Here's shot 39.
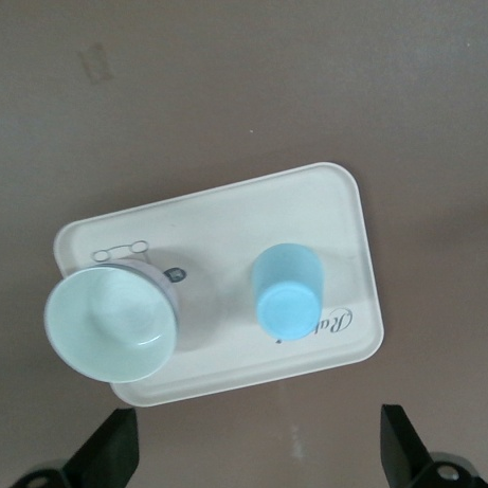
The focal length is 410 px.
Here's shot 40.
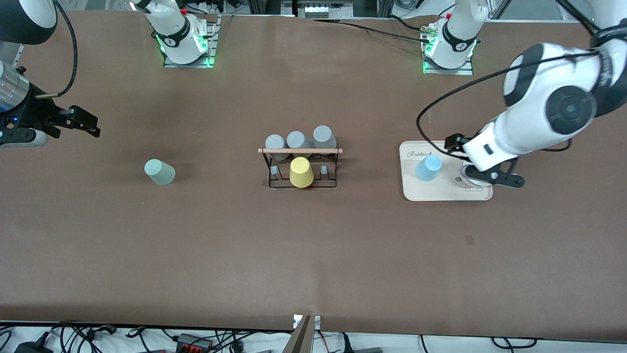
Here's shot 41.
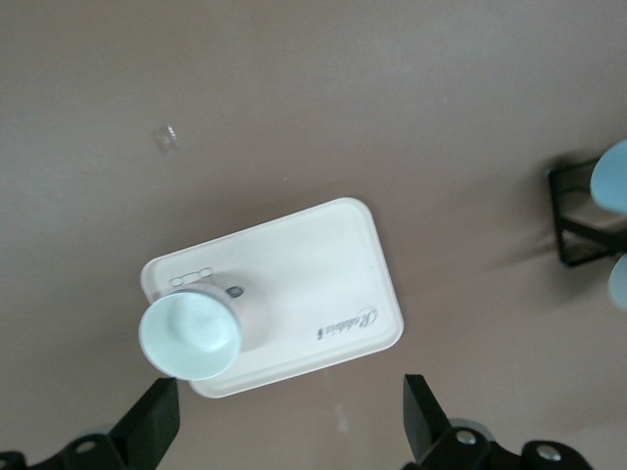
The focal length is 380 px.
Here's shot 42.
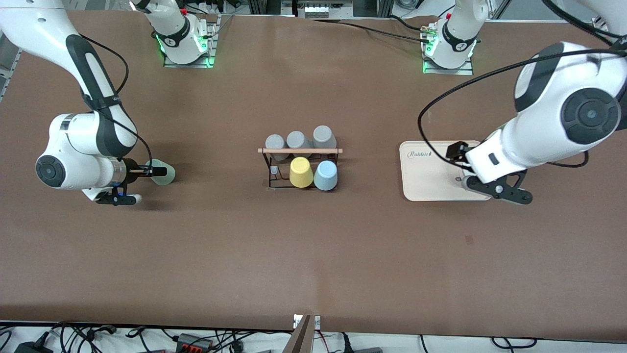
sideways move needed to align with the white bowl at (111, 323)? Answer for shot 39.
6.7 in to the left.

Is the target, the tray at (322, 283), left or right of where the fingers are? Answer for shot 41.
Right.

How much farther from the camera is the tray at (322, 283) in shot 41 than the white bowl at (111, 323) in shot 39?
3.1 in.

